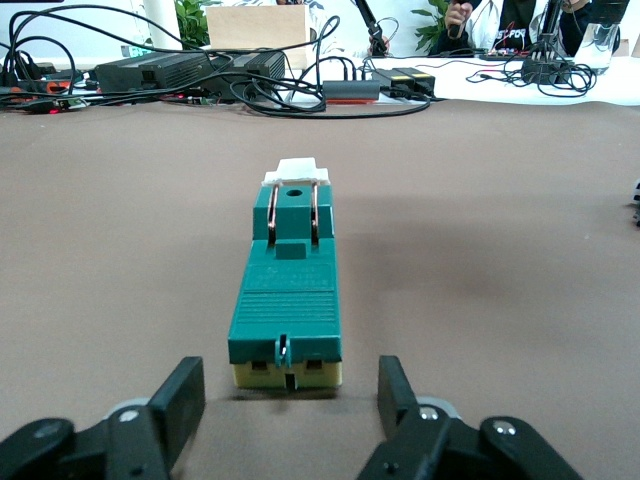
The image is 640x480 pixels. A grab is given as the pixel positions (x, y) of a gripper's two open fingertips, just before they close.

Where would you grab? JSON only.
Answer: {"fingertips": [[232, 268], [356, 265]]}

